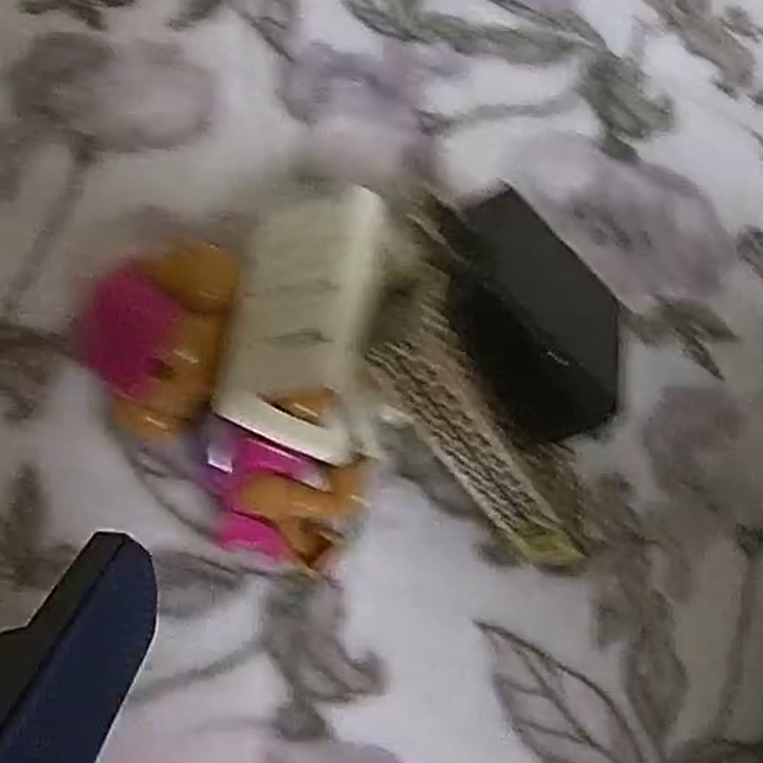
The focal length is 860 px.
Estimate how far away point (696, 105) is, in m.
0.282
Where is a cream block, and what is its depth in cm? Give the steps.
Position in the image: (306, 302)
Edges: (287, 452), (339, 184)
Apparent span = √((339 − 287)² + (452 − 184)²) = 273 px
True span ≈ 5.9 cm
Depth = focal length × true span ÷ apparent span = 860 × 5.9 ÷ 273 = 18.6 cm
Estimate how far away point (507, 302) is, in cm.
17.9
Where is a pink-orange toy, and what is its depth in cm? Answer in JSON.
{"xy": [160, 337], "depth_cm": 17.5}
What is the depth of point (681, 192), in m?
0.267
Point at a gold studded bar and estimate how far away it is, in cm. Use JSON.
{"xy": [474, 456], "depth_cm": 18.1}
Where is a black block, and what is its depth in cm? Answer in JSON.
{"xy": [533, 316], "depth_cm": 18.3}
